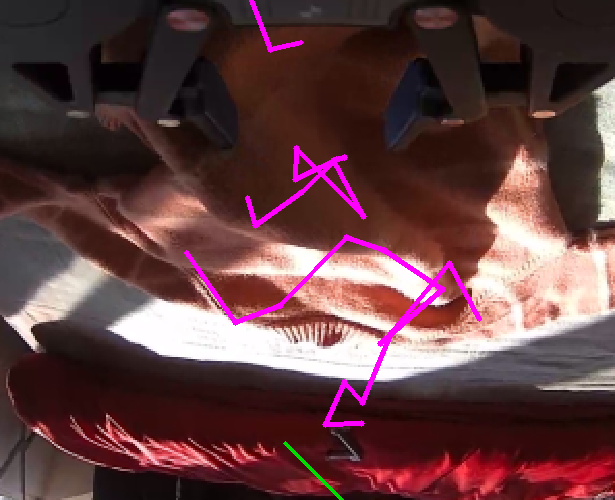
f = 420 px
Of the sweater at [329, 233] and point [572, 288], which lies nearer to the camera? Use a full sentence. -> Of the two, the sweater at [329, 233] and point [572, 288], the one nearest the camera is the sweater at [329, 233].
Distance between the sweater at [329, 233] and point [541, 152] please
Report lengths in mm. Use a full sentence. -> The segment joining the sweater at [329, 233] and point [541, 152] has a length of 153 millimeters.
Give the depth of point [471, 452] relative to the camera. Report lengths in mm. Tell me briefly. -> The camera sees point [471, 452] at a depth of 663 millimeters.
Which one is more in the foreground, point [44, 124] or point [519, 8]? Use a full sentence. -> In this photo, of point [44, 124] and point [519, 8], the one closer to the camera is point [519, 8].
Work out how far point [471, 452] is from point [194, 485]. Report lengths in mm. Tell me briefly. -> The Euclidean distance from point [471, 452] to point [194, 485] measures 1005 millimeters.
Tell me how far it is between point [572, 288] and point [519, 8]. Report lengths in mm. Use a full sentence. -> Taking depth into account, point [572, 288] and point [519, 8] are 408 millimeters apart.
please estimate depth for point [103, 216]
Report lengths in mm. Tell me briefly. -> Point [103, 216] lies at roughly 346 millimeters from the camera.
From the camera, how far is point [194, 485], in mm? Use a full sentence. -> From the viewpoint of this photo, point [194, 485] is 1257 millimeters away.
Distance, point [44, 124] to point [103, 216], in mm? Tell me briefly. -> The distance separating point [44, 124] and point [103, 216] is roughly 99 millimeters.
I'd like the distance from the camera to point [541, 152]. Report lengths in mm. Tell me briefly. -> Measured from the camera, point [541, 152] is 237 millimeters away.
